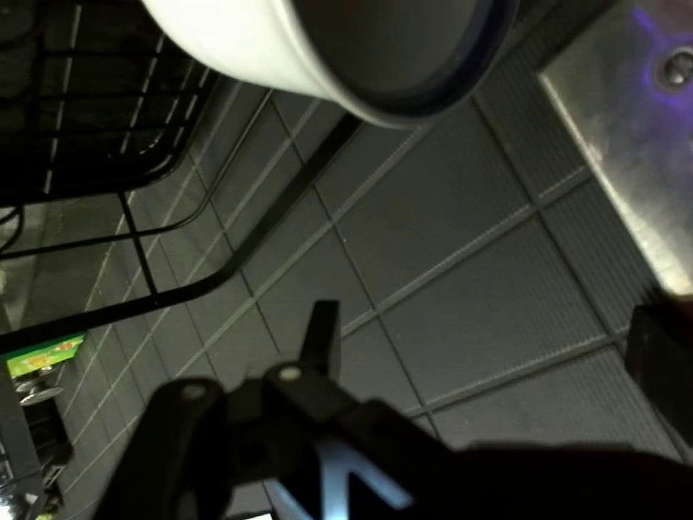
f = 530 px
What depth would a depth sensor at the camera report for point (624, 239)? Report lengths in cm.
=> roughly 15.0 cm
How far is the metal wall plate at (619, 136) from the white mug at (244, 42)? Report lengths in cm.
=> roughly 10.2 cm
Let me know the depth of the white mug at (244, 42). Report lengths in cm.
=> roughly 12.9 cm
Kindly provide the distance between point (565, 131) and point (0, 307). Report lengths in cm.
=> roughly 44.7 cm
